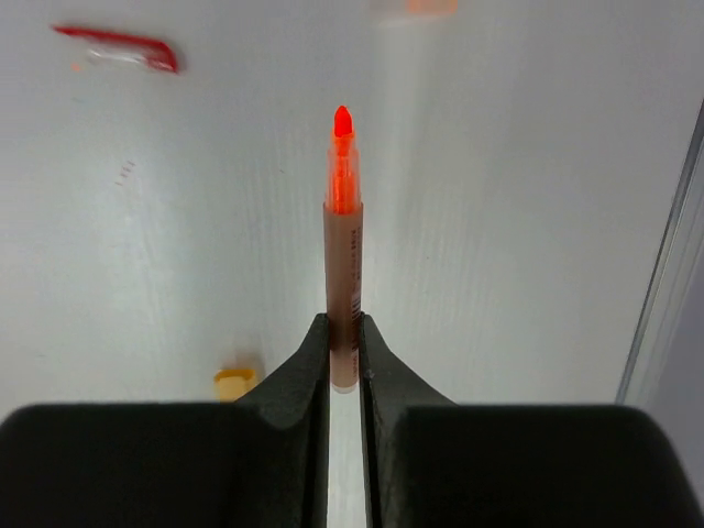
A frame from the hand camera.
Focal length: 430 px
Where along the depth axis is the spot at pixel column 366, row 125, counting from the camera, in inches? Reply in plain English.
That's 8.2 inches.
Please report the distance between the lens and the spot at pixel column 693, row 195. In inches, please. Reply in plain English.
9.5 inches, roughly.
From this vantage point, how far off is the spot at pixel column 436, row 30, in inches? Reply in plain English.
Somewhere near 7.7 inches.
What's the camera's distance to the spot at pixel column 663, row 204, in inches? Reply in plain English.
9.3 inches.
